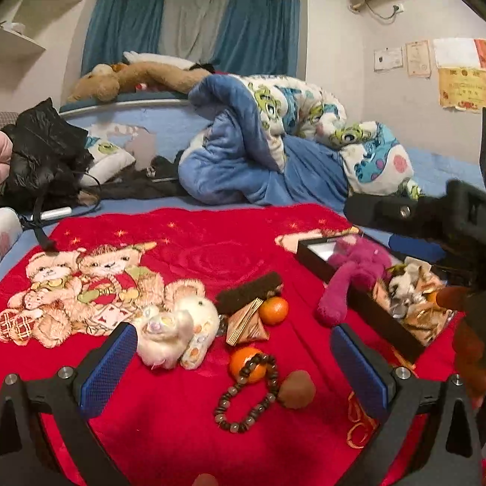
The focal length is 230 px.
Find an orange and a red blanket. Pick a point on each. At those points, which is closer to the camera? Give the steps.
Orange: at (273, 311), depth ≈ 28.5 cm
Red blanket: at (157, 427), depth ≈ 15.1 cm
Compare the depths: 15.1 < 28.5
Closer: red blanket
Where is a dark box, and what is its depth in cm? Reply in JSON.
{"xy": [377, 317], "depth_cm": 27.3}
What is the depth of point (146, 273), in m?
0.38
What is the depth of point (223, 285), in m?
0.37
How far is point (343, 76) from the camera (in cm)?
103.5
